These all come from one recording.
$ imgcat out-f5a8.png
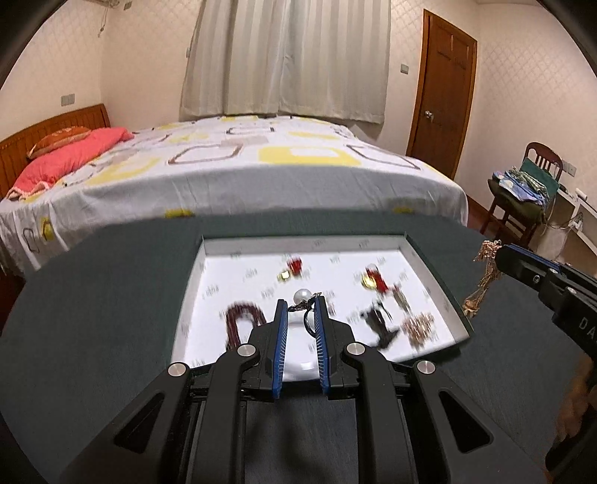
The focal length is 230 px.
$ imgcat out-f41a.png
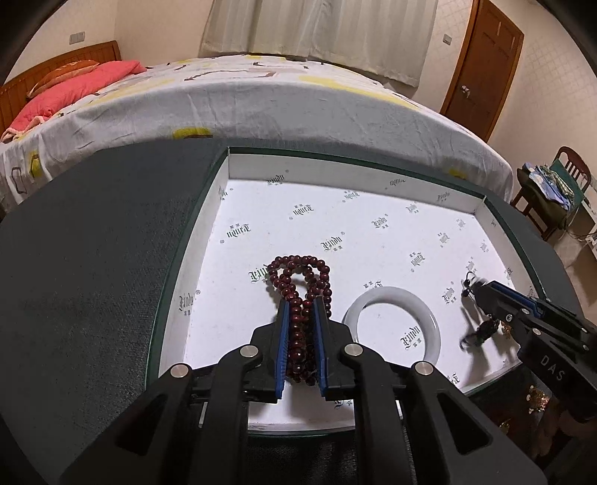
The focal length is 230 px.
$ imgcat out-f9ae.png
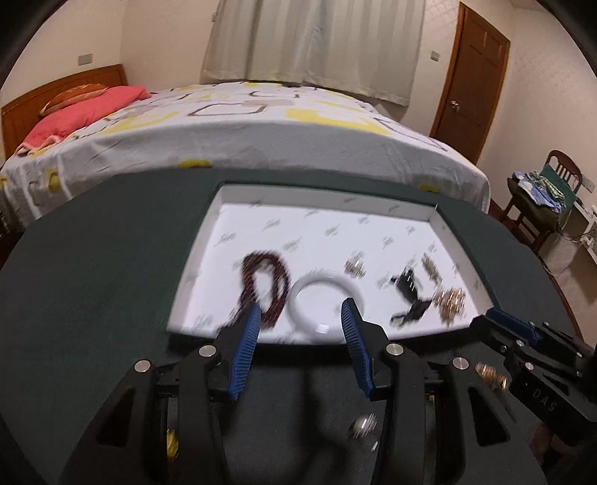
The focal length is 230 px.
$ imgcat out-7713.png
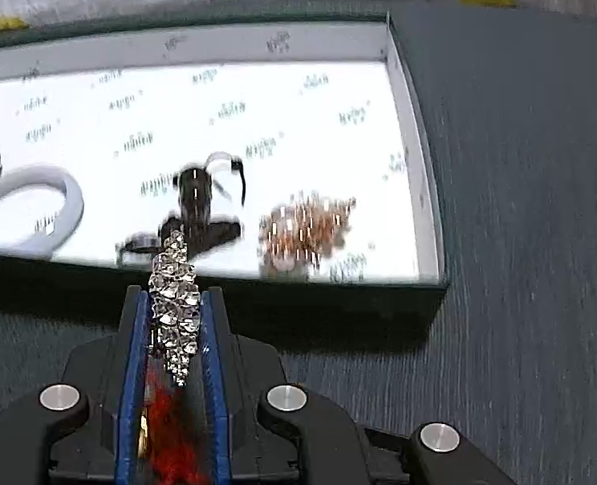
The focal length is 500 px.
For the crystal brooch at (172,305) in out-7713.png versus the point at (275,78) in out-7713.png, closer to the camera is the crystal brooch at (172,305) in out-7713.png.
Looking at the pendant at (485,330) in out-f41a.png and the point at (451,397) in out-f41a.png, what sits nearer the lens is the point at (451,397) in out-f41a.png.
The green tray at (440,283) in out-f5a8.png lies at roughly 10.7 in from the camera.
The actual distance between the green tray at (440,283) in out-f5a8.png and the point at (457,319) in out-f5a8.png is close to 2.3 in.
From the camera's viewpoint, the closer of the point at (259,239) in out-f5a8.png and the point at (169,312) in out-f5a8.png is the point at (169,312) in out-f5a8.png.
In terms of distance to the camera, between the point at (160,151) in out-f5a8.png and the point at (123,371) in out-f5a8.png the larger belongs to the point at (160,151) in out-f5a8.png.
